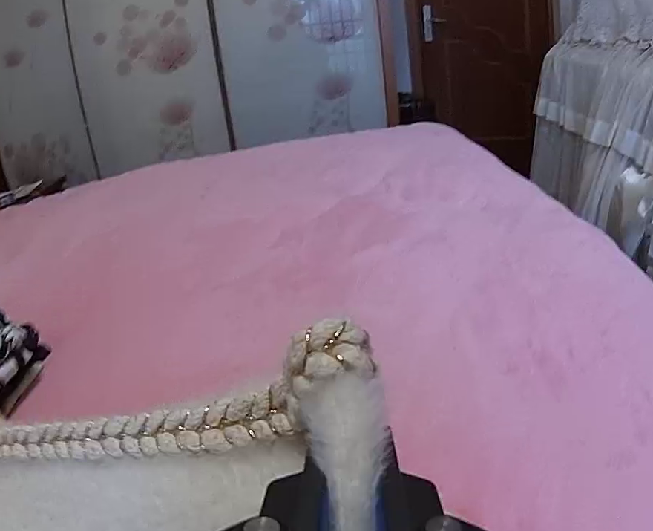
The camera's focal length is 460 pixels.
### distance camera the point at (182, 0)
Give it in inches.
It's 65.0in away.

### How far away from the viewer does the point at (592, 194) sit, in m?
Its depth is about 1.104m.

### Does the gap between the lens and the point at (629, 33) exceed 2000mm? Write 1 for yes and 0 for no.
0

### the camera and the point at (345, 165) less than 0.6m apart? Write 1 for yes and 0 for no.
0

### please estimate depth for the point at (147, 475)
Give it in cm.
Its depth is about 14.4cm.

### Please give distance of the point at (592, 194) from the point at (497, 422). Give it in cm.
Looks like 106.3cm.

